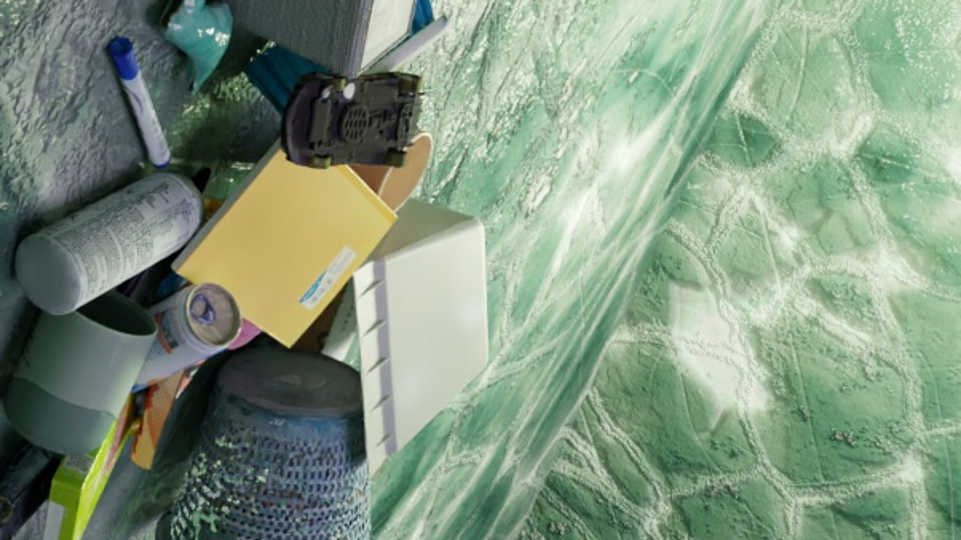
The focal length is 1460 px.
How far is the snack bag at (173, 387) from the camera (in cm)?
119.8
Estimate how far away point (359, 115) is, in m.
1.042
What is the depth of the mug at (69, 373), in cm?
106.8
